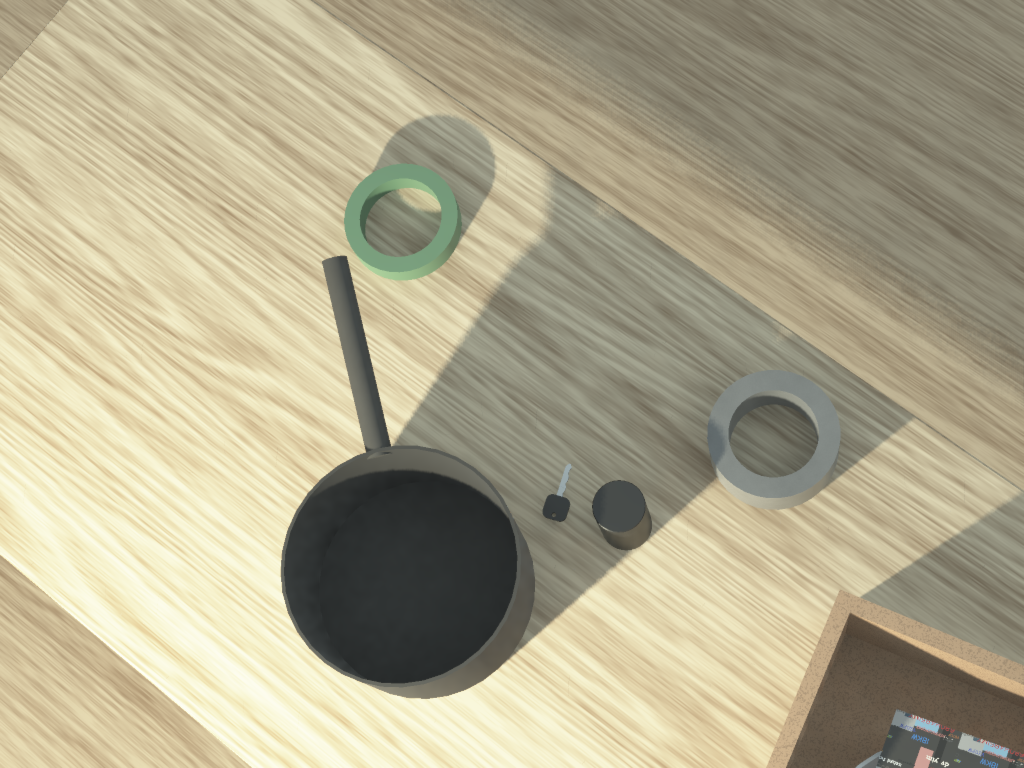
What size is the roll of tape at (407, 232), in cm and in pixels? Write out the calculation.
Real size ≈ 11.0 cm
Endpoints: (377, 170), (428, 273)
Size in the image = √((428 − 377)² + (273 − 170)²) = 115 px
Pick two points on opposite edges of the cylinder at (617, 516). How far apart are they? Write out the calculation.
Real size ≈ 4.3 cm
Endpoints: (599, 526), (645, 503)
Size in the image = √((645 − 599)² + (526 − 503)²) = 51 px
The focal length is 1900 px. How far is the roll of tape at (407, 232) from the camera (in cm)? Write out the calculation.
Depth = focal length × real size / size in the image = 1900 × 11.0 / 115 = 181.7 cm
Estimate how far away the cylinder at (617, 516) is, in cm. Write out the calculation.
Depth = focal length × real size / size in the image = 1900 × 4.3 / 51 = 160.2 cm
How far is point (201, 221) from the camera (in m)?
1.787
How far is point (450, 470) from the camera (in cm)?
162.6
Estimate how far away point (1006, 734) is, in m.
1.562
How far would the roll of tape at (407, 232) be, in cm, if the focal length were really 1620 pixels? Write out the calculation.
Depth = focal length × real size / size in the image = 1620 × 11.0 / 115 = 155.0 cm
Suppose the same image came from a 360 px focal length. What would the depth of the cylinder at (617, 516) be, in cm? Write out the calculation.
Depth = focal length × real size / size in the image = 360 × 4.3 / 51 = 30.4 cm
